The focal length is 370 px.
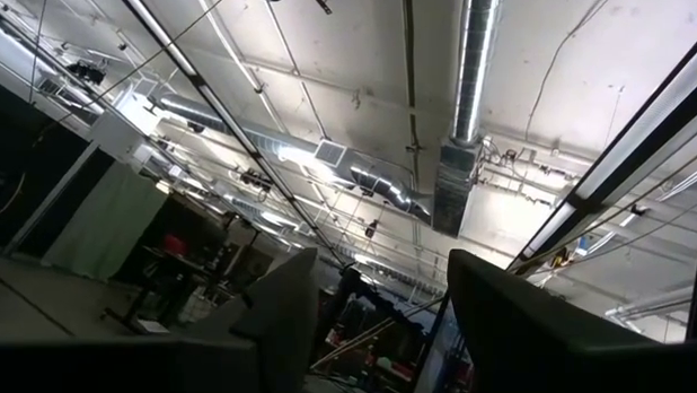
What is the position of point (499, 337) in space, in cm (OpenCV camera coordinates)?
(3.1, 2.9, 7.5)

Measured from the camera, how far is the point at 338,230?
5793 millimetres

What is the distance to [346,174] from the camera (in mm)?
3919

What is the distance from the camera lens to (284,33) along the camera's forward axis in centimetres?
307.3

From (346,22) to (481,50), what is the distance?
1.12 metres

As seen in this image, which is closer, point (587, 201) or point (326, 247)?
point (587, 201)

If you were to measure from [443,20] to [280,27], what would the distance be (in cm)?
140.5

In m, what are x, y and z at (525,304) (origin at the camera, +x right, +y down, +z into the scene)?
(0.034, 0.021, 0.069)

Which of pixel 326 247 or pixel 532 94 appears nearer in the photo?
pixel 532 94

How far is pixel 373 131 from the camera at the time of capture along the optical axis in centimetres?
369.8

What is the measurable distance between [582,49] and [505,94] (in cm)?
56.3

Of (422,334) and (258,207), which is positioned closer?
(422,334)

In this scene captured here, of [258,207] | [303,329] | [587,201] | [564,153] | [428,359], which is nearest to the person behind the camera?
[303,329]

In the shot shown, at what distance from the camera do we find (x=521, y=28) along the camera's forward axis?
2.12 metres

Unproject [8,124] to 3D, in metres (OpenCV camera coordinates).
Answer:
(-2.404, -0.506, 2.580)

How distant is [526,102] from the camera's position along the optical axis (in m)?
2.54

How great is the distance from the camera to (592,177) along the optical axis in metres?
1.89

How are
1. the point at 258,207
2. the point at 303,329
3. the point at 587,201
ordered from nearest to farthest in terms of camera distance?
the point at 303,329
the point at 587,201
the point at 258,207

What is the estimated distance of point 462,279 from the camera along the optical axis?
92 mm

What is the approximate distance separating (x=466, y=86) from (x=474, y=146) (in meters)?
0.64

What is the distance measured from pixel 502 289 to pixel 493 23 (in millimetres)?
2057

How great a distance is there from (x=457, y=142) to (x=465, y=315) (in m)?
2.84

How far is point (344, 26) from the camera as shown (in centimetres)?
270.8
